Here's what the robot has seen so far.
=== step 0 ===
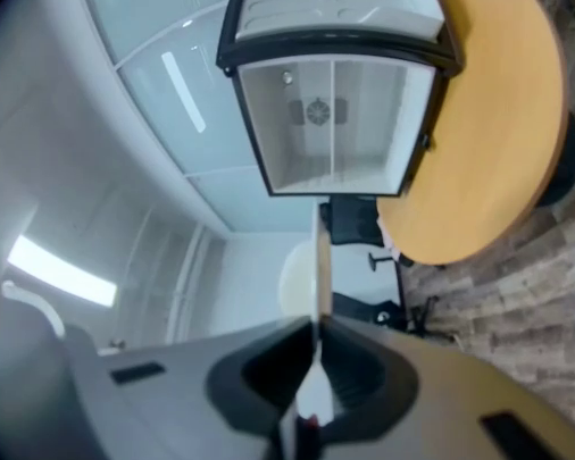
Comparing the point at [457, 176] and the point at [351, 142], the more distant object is the point at [351, 142].
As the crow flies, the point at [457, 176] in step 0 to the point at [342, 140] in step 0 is 41.1 cm.
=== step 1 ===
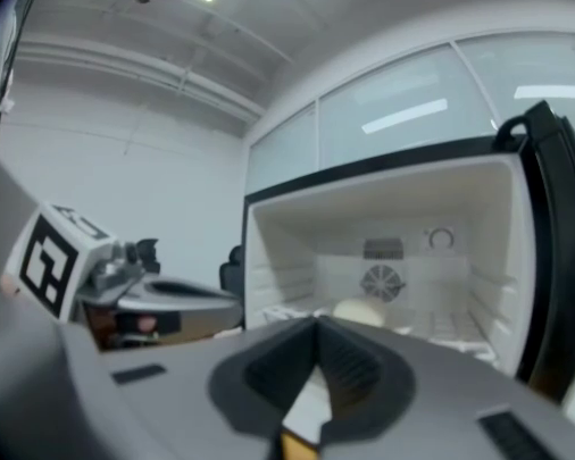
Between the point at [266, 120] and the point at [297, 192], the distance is 199.0 cm.
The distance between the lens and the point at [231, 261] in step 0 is 232.5 cm.
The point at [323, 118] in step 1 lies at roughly 115.0 cm from the camera.
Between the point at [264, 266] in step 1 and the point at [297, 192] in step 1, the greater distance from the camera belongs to the point at [264, 266] in step 1.
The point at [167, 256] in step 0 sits 234.2 cm from the camera.
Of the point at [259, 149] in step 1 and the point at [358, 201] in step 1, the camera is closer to the point at [358, 201] in step 1.
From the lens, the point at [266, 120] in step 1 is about 179.8 cm away.
